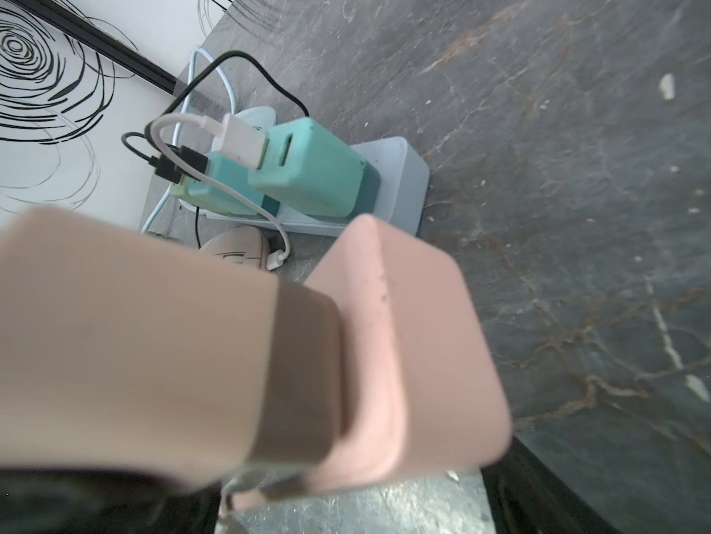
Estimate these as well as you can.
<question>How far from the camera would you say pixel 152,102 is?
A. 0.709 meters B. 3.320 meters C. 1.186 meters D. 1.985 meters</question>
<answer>A.</answer>
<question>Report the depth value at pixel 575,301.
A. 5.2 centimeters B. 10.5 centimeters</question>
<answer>B.</answer>
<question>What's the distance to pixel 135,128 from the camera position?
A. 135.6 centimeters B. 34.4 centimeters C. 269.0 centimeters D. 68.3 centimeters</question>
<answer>D.</answer>
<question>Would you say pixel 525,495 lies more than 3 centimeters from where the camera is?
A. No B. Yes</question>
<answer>B.</answer>
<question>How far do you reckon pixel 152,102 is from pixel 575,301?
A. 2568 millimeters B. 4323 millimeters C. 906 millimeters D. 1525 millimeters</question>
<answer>C.</answer>
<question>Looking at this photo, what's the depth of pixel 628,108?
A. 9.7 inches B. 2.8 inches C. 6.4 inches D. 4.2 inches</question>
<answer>D.</answer>
